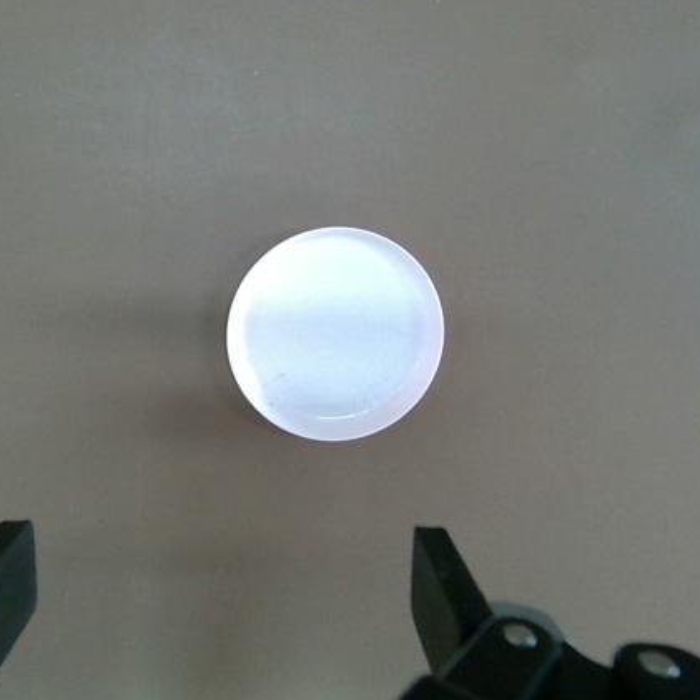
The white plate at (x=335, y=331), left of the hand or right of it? right
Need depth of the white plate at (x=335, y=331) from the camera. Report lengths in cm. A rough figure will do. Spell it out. fifty-six centimetres
